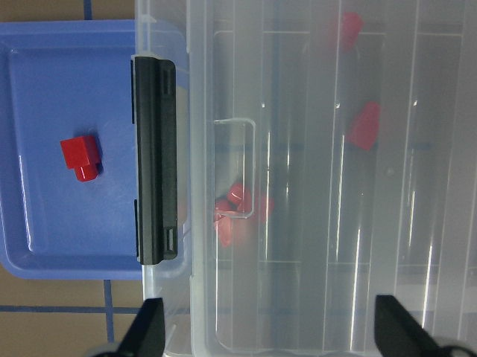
Q: Compute the x-y correction (tool frame, no approach) needed to point the gripper at the red block at pixel <79, 158>.
A) right 21.7 centimeters, up 5.4 centimeters B) left 21.7 centimeters, up 5.4 centimeters C) right 21.7 centimeters, down 5.4 centimeters D) left 21.7 centimeters, down 5.4 centimeters
A: B
Q: Tell me how much farther the gripper must advance to line up with the red block at pixel <79, 158>.
A) 46.4 centimeters B) 28.1 centimeters C) 17.0 centimeters
A: B
Q: Left of the end effector or right of it, where's the bar at pixel <155, 156>?
A) left B) right
A: A
Q: how much further forward from the fingertips to the bar at pixel <155, 156>
A) 39.2 centimeters B) 23.4 centimeters C) 13.9 centimeters
A: C
